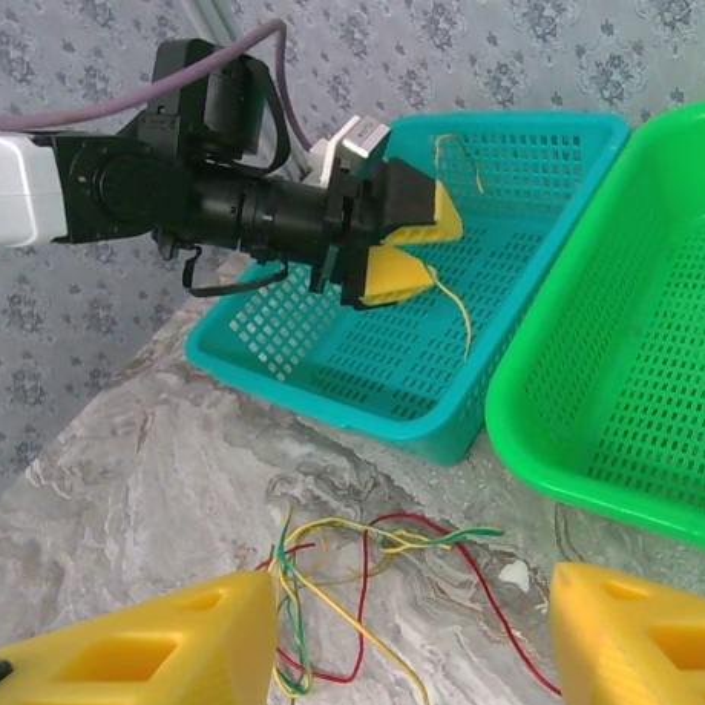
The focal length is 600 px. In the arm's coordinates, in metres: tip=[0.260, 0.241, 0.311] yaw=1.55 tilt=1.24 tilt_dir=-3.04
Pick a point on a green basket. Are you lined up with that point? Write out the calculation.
Green basket: pixel (526, 368)
Spot straight below the gripper: below the image
Gap right in the image ≈ 0.012 m
Gap up in the image ≈ 0.225 m
Image right, in the arm's axes = (cos(yaw), sin(yaw)) = (cos(1.55), sin(1.55)) = (0.021, 1.000)
Image up, in the arm's axes = (-sin(yaw), cos(yaw)) = (-1.000, 0.021)
Move = gap right × image right + gap up × image up = 0.012 × (0.021, 1.000) + 0.225 × (-1.000, 0.021) = (-0.225, 0.017) m
Target = tip + move = (0.260, 0.241) + (-0.225, 0.017) = (0.035, 0.258) m
Length of the move = √((-0.225)² + 0.017²) = 0.226 m
Lined up (within 0.02 m)? 0.226 ≥ 0.02, so no
